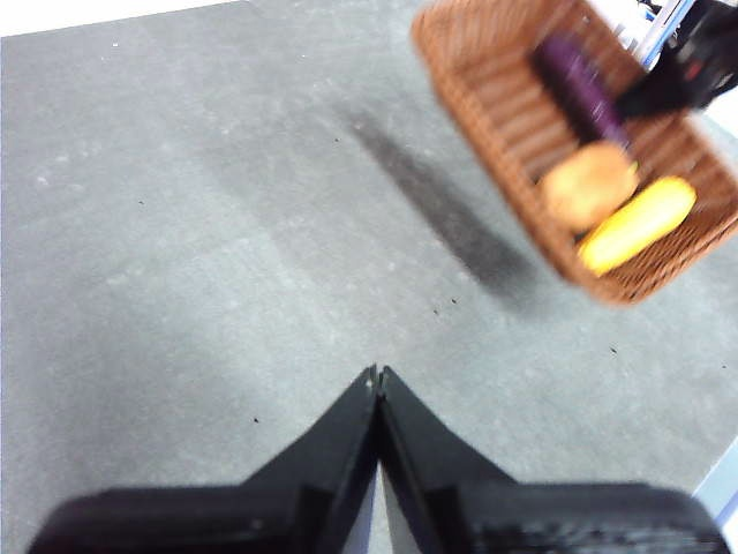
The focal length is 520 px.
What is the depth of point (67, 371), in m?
0.391
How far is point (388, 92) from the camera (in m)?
0.689
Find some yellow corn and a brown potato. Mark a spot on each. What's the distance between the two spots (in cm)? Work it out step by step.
Yellow corn: at (635, 223), depth ≈ 42.3 cm
Brown potato: at (588, 186), depth ≈ 43.2 cm
Difference in the image plane ≈ 4.6 cm
Depth difference = 43.2 - 42.3 = 0.9 cm
Distance = sqrt(difference in the image plane^2 + depth difference^2) = sqrt(4.6^2 + 0.9^2) = 4.7 cm
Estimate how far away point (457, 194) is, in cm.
59.6
